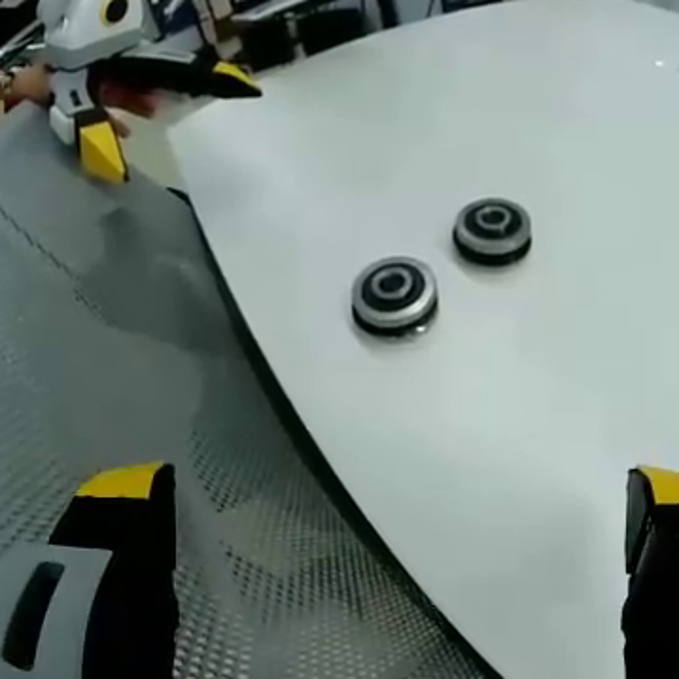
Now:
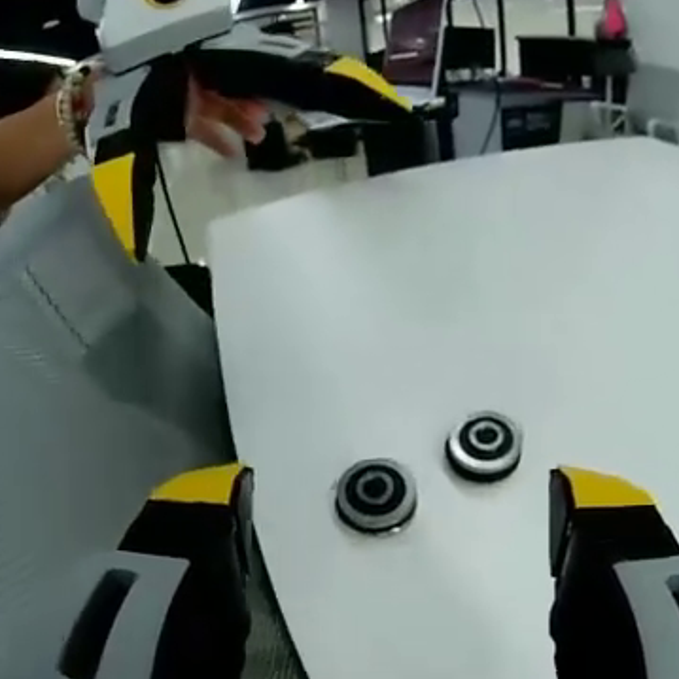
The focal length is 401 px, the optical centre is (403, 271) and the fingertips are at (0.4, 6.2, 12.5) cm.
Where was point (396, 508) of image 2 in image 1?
[417, 300]
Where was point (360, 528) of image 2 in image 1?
[382, 331]
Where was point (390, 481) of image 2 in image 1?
[408, 275]
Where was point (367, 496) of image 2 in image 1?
[385, 292]
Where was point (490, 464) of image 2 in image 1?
[501, 244]
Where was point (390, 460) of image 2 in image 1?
[403, 257]
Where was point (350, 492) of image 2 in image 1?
[367, 294]
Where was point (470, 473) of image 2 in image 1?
[481, 256]
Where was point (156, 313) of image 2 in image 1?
[132, 204]
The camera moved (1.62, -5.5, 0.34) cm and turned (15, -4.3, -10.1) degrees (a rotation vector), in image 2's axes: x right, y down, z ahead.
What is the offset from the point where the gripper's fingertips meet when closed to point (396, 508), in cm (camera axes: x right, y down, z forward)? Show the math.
Same point in image 1: (417, 300)
Lens distortion: too large to triangulate
Estimated depth ≈ 17.5 cm
Right of the camera ≈ -0.3 cm
Down from the camera ≈ 11.8 cm
From the fingertips = (right, down, depth) - fingertips = (-0.3, 11.8, 17.5) - (0.4, 6.2, 12.5) = (-0.7, 5.6, 5.0) cm
Between the fingers? no
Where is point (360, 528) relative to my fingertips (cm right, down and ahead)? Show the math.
Same point in image 1: (382, 331)
Lens distortion: too large to triangulate
Estimated depth ≈ 17.5 cm
Right of the camera ≈ -2.2 cm
Down from the camera ≈ 13.2 cm
From the fingertips = (right, down, depth) - fingertips = (-2.2, 13.2, 17.5) - (0.4, 6.2, 12.5) = (-2.6, 7.0, 5.0) cm
Between the fingers? no
